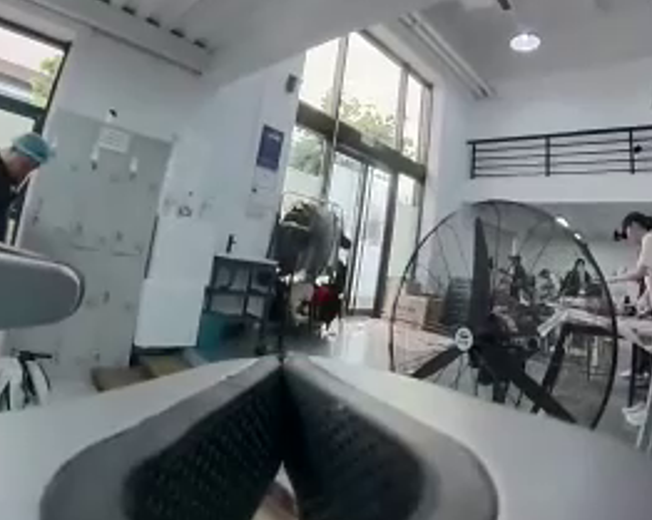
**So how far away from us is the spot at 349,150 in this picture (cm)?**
516 cm.

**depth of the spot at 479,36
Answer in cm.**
540 cm.

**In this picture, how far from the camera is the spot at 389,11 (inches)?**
71 in.

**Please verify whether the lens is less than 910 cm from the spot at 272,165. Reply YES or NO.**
YES.

